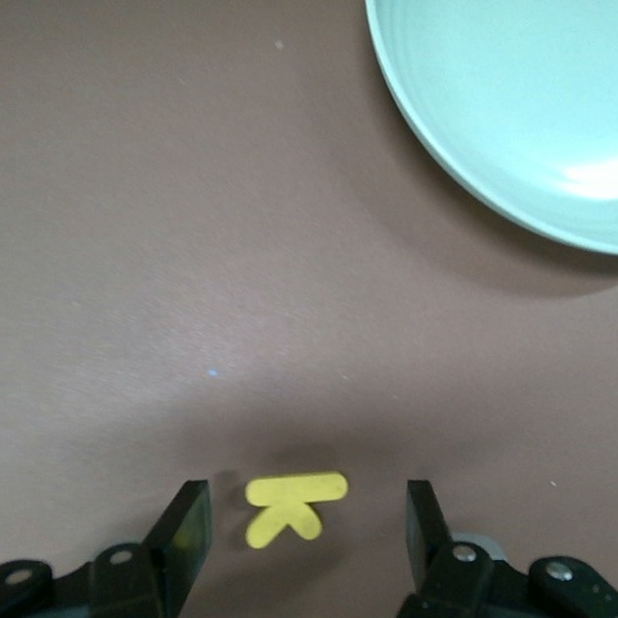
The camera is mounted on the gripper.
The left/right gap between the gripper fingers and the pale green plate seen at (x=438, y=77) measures 5.1 cm to the right.
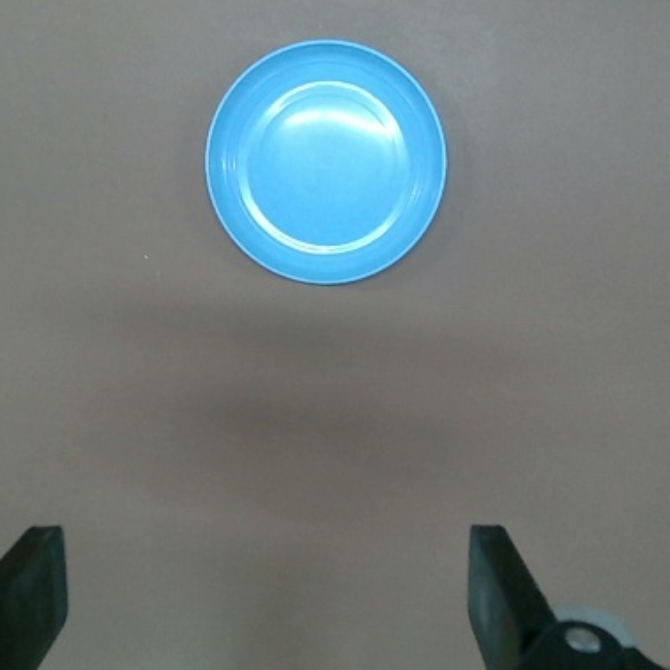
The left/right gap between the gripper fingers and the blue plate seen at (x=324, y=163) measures 1.9 cm to the right.
